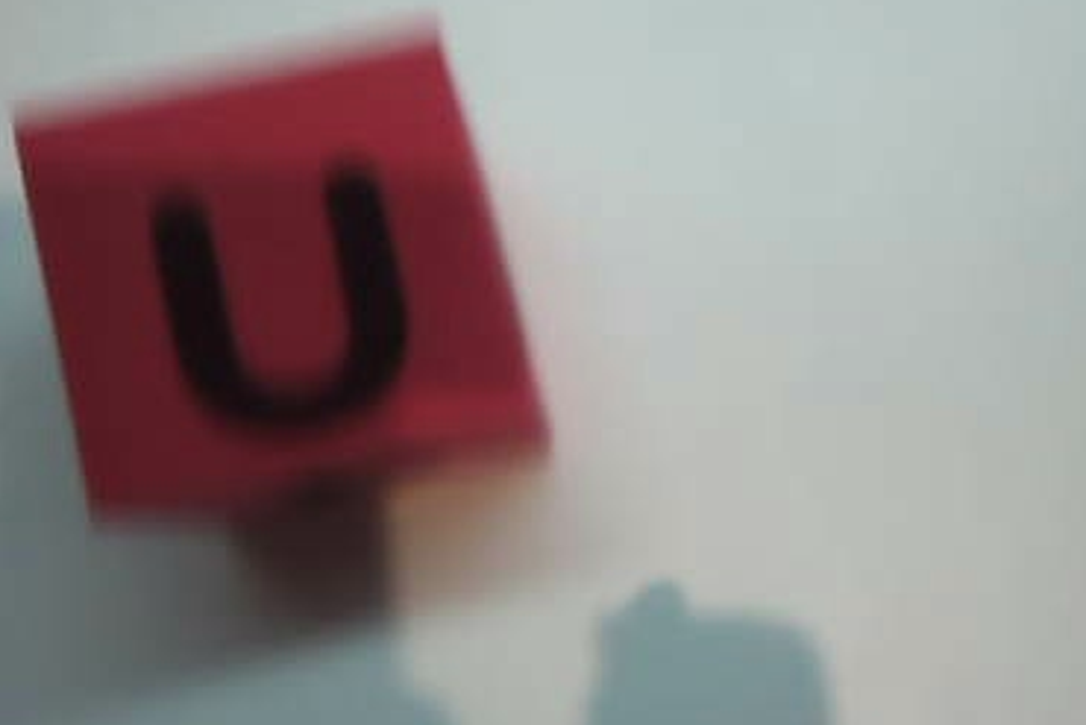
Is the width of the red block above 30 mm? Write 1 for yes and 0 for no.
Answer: 1
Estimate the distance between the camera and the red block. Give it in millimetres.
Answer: 150
